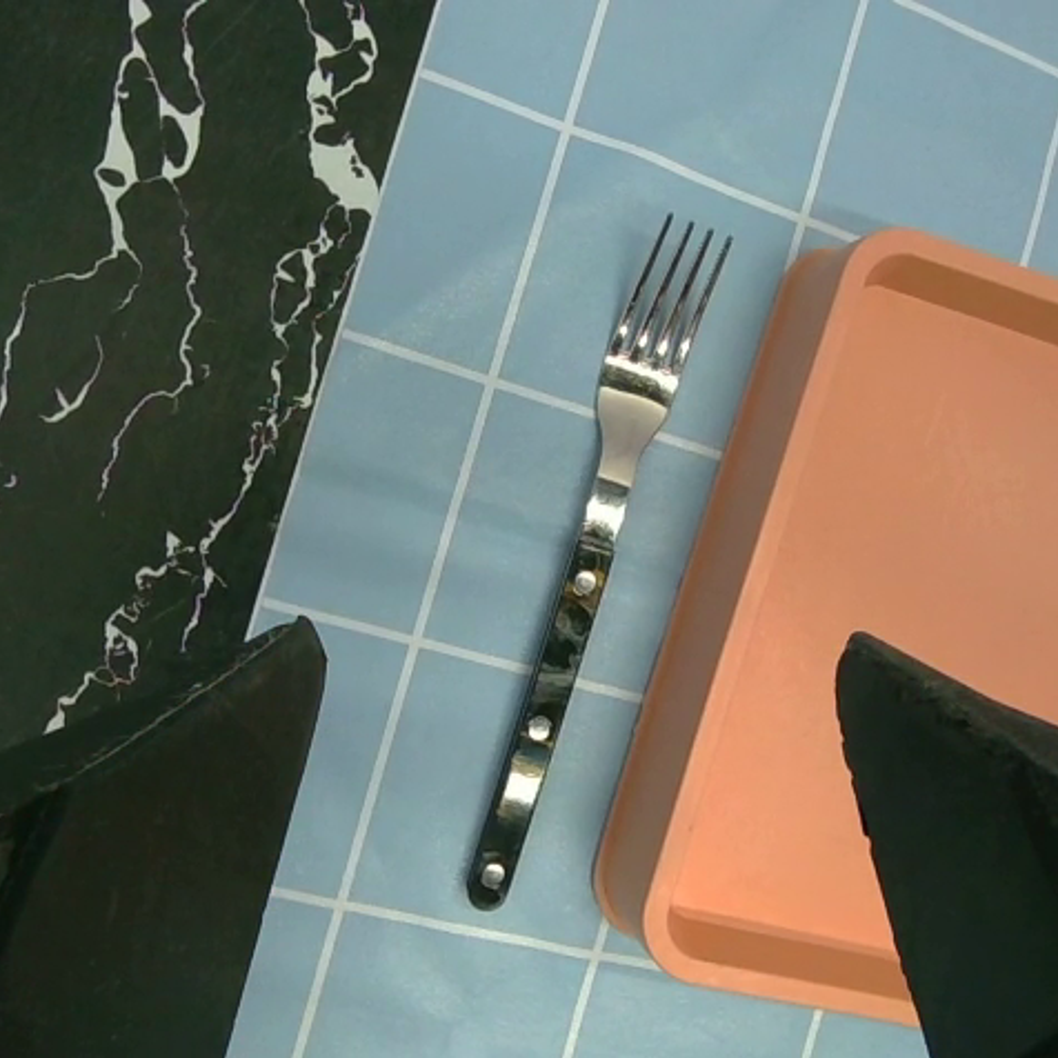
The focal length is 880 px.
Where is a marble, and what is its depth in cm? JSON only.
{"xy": [134, 183], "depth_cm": 24.3}
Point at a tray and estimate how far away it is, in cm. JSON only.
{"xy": [1003, 472], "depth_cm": 28.2}
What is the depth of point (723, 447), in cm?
27.8
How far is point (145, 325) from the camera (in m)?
0.245
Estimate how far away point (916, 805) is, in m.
0.112
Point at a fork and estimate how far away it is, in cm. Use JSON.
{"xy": [647, 354], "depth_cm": 26.9}
